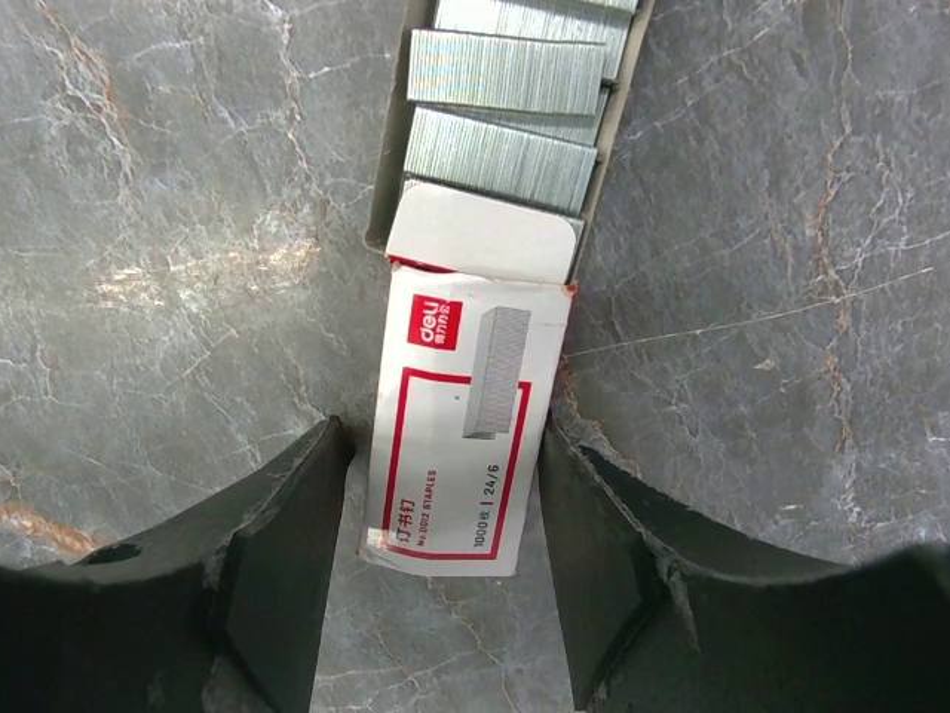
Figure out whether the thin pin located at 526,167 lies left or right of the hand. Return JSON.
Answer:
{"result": "right"}
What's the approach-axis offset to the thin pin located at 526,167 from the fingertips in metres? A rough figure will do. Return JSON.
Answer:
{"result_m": 0.02}
